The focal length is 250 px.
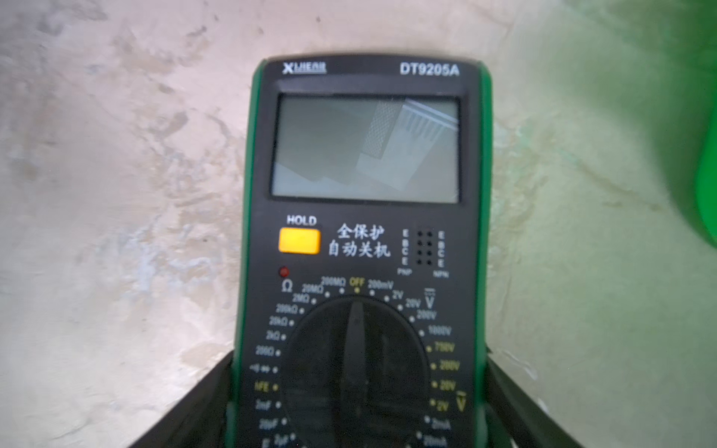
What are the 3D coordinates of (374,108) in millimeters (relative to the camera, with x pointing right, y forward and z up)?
(7, 88, 37)

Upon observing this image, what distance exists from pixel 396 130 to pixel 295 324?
0.221 ft

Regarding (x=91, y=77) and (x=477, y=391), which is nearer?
(x=477, y=391)

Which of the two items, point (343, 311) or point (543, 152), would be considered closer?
point (343, 311)

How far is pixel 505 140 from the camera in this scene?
12.0cm

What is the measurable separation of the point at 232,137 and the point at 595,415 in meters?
0.207

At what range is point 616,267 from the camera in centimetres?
10.7

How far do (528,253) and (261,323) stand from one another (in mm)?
114

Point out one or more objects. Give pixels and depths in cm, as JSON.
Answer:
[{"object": "multimeter", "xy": [364, 252], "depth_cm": 7.9}]

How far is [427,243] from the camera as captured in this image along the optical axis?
79mm

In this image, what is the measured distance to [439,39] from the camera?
130mm

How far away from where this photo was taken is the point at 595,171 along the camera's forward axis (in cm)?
11.2

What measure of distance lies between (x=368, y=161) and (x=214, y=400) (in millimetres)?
83

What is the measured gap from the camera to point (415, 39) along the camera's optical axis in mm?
132

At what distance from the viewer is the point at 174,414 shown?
65mm

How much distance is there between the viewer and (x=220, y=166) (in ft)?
0.458

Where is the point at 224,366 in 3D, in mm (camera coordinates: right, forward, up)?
(-42, 83, -44)

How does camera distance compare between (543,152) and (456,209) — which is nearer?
(456,209)
